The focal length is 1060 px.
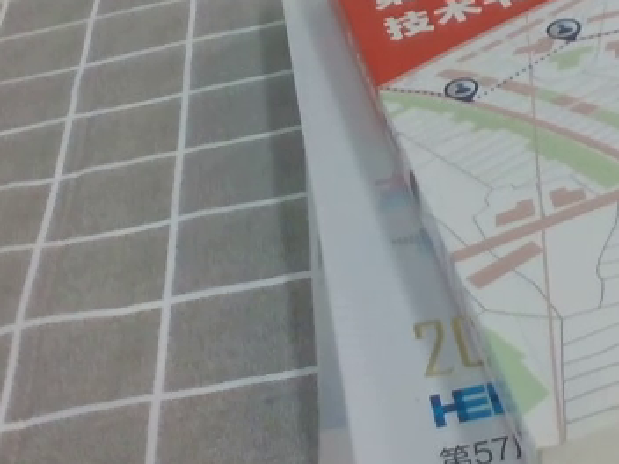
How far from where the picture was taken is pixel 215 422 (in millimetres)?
297

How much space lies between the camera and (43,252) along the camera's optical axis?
37.4 centimetres

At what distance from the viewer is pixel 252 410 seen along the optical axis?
0.30 metres

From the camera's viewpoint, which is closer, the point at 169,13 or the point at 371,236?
the point at 371,236

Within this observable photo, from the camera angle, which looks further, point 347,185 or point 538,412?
point 347,185

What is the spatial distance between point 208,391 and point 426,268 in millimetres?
72

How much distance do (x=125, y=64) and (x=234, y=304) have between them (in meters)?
0.17

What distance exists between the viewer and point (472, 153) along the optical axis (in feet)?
0.99

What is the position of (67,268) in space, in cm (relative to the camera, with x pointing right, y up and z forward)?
(-8.2, -1.2, 36.4)

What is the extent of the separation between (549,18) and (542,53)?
1.9cm

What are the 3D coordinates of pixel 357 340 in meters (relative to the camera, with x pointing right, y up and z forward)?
(0.013, -0.029, 0.283)

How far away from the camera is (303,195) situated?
363 mm

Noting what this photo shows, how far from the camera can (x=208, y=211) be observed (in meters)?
0.37

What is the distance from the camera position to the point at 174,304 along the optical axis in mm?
338

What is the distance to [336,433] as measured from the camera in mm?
279

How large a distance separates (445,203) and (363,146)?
2.41 inches

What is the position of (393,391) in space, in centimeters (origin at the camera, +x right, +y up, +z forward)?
(2.1, -4.0, 26.8)

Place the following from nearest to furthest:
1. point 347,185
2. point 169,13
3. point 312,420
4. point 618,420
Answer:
point 618,420, point 312,420, point 347,185, point 169,13

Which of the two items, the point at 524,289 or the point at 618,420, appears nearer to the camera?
the point at 618,420

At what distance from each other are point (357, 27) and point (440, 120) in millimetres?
67

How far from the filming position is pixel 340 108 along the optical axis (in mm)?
364

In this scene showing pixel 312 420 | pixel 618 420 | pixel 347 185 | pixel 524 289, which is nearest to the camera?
pixel 618 420

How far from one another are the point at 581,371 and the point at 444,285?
2.34 inches
